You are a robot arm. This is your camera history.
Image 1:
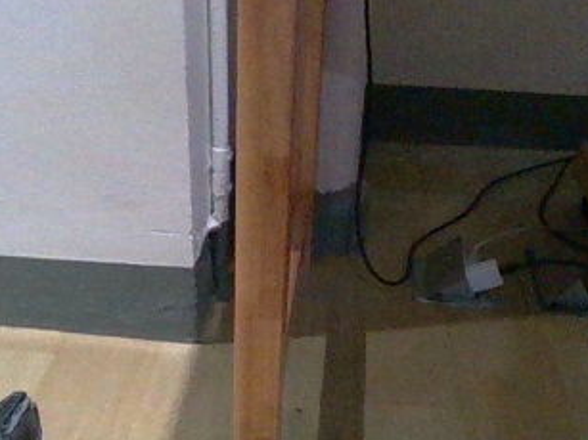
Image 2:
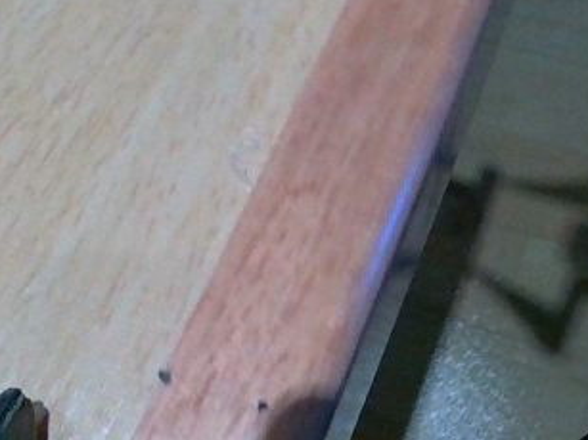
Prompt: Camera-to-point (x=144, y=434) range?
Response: approximately 99 mm

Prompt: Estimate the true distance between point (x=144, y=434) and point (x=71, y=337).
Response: approximately 23 mm

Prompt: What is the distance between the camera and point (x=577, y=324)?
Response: approximately 784 mm

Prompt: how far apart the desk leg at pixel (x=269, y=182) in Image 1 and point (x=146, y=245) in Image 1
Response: approximately 471 mm

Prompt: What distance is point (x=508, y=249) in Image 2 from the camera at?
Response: approximately 824 mm

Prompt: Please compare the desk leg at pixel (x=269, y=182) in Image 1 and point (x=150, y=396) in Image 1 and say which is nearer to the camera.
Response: the desk leg at pixel (x=269, y=182) in Image 1

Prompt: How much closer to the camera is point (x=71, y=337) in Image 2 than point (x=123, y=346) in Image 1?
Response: 797 mm

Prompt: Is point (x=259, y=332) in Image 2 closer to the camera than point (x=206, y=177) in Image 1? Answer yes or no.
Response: yes

